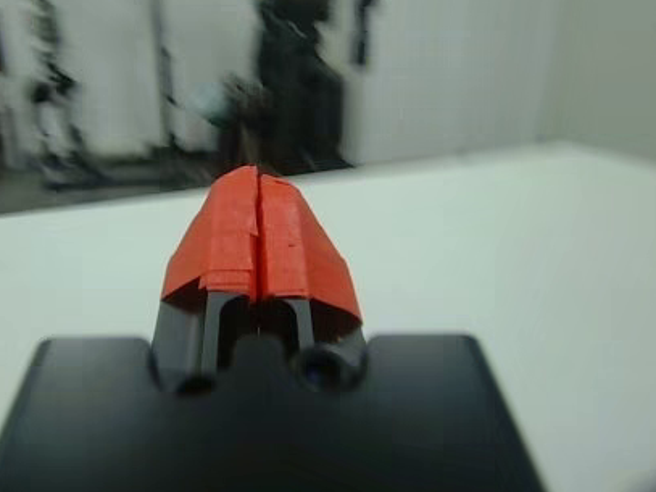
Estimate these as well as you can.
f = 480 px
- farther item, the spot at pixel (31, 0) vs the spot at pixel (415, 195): the spot at pixel (31, 0)
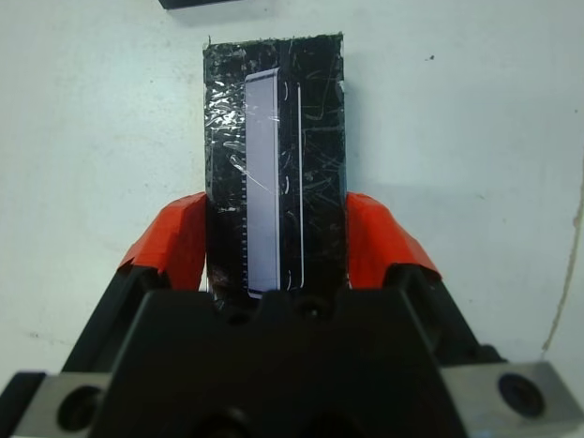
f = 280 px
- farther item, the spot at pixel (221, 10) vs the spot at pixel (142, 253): the spot at pixel (221, 10)
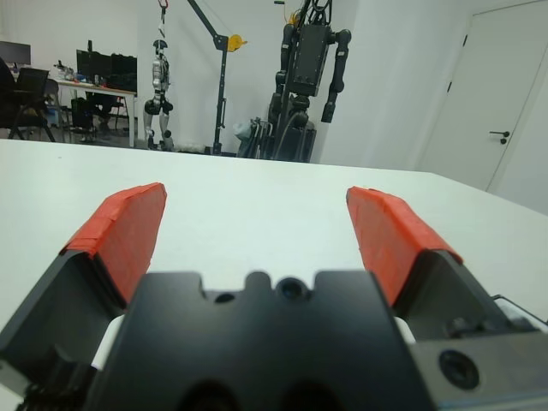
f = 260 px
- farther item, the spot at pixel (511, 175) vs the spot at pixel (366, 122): the spot at pixel (366, 122)
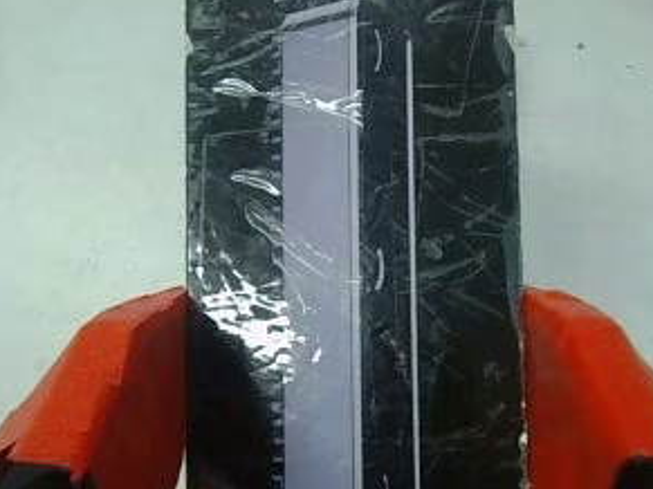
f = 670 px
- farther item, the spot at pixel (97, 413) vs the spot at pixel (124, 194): the spot at pixel (124, 194)
